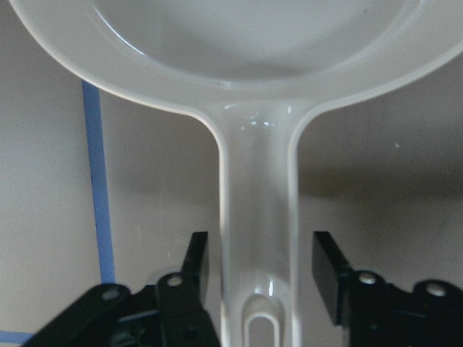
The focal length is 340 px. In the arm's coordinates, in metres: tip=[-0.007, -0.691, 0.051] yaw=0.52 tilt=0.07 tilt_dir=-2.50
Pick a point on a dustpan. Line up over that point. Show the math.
Dustpan: pixel (257, 144)
Where the gripper would land: (261, 252)
Gap right in the picture: about -0.002 m
Gap up in the picture: about 0.051 m
Picture right, in the arm's axes = (cos(yaw), sin(yaw)) = (cos(0.52), sin(0.52)) = (0.868, 0.497)
Picture up, in the arm's axes = (-sin(yaw), cos(yaw)) = (-0.497, 0.868)
Move = gap right * picture right + gap up * picture up = -0.002 * (0.868, 0.497) + 0.051 * (-0.497, 0.868) = (-0.027, 0.043) m
Target = tip + move = (-0.007, -0.691) + (-0.027, 0.043) = (-0.034, -0.648) m
Length of the move = sqrt((-0.027)^2 + 0.043^2) = 0.051 m
Lined up to begin with (within 0.02 m)? 0.051 >= 0.02, so no
